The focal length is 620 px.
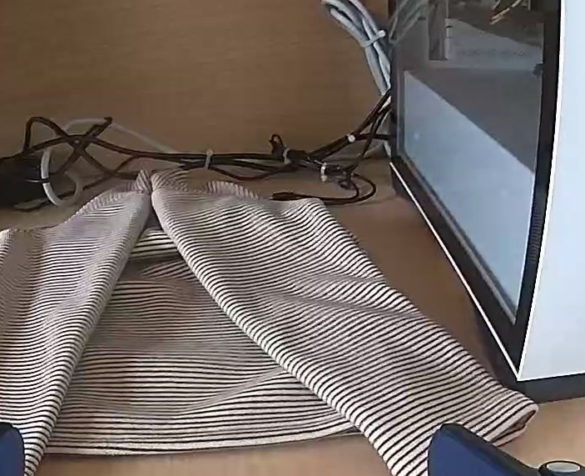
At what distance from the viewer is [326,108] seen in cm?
66.8

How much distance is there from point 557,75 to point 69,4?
0.532 meters

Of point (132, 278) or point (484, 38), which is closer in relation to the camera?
point (484, 38)

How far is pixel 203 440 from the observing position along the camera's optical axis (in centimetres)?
30.8

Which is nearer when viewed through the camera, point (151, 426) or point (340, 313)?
point (151, 426)

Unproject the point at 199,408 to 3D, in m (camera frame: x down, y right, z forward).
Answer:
(0.094, -0.051, 0.334)

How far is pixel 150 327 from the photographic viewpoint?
1.344ft

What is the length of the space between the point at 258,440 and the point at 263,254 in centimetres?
16.9

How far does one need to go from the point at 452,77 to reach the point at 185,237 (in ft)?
0.748

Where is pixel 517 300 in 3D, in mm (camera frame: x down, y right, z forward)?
(31, 120, 314)

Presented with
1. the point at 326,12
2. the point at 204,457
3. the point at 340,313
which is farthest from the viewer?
the point at 326,12

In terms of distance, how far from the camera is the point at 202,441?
1.007ft

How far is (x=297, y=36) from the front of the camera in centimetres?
63.6

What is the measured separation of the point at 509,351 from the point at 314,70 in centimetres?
41.7

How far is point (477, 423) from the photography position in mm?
290

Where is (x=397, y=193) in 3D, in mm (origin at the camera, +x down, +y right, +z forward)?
(-44, 104, 609)

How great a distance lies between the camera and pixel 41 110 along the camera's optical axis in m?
0.646

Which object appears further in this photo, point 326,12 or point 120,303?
point 326,12

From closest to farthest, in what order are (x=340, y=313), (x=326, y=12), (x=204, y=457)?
(x=204, y=457), (x=340, y=313), (x=326, y=12)

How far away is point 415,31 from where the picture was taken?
0.500 m

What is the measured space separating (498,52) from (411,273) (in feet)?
0.640

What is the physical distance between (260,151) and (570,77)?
46.6 cm

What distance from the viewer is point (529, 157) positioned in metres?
0.290
